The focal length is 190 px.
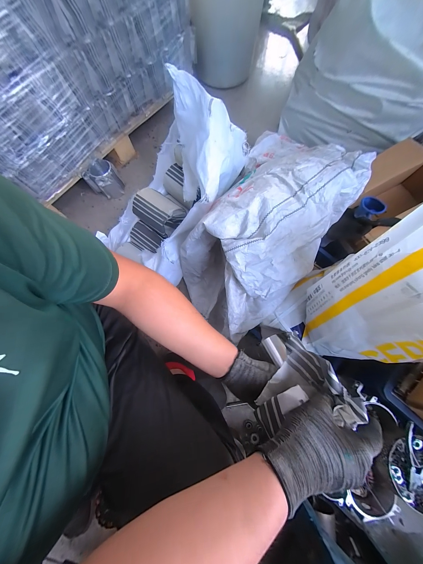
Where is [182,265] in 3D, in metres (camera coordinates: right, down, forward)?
(-0.108, -0.061, 0.700)

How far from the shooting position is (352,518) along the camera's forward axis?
589 millimetres

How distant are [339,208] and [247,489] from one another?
652mm

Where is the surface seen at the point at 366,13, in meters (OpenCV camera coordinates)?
(0.415, -0.717, 0.505)

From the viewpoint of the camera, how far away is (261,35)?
1176 millimetres

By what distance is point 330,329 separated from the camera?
471 millimetres

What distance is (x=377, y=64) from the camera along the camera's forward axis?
562 millimetres

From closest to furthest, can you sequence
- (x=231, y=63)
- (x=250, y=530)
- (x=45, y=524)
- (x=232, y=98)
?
(x=250, y=530) → (x=45, y=524) → (x=231, y=63) → (x=232, y=98)

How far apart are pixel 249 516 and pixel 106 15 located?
1.265 meters

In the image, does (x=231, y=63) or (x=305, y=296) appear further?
(x=231, y=63)

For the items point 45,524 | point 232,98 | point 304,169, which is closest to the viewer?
point 45,524

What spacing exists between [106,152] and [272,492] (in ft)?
3.939

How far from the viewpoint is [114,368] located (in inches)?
12.94

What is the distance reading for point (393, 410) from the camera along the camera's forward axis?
44.4cm

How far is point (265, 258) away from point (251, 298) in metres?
0.151

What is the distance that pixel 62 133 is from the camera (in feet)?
2.311

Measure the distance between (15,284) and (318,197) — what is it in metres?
0.586

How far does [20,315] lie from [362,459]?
14.74 inches

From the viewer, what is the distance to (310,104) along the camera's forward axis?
75.2cm

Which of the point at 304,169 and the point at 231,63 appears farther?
the point at 231,63

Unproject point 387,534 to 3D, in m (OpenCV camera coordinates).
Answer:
(0.545, 0.782, 0.585)

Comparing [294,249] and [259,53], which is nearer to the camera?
[294,249]

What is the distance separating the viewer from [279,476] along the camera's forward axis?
0.663 feet
